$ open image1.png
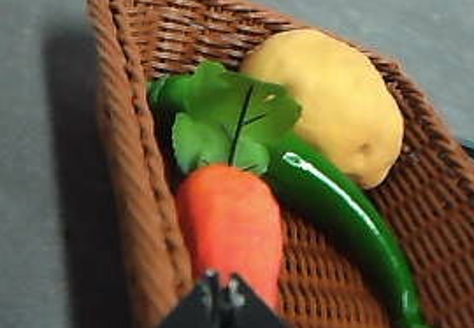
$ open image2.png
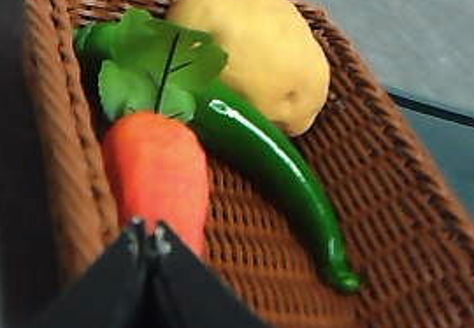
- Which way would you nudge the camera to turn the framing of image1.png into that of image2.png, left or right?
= right
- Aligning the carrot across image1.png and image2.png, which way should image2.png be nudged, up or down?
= down
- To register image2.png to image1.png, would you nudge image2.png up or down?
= down
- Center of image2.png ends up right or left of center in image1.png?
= right
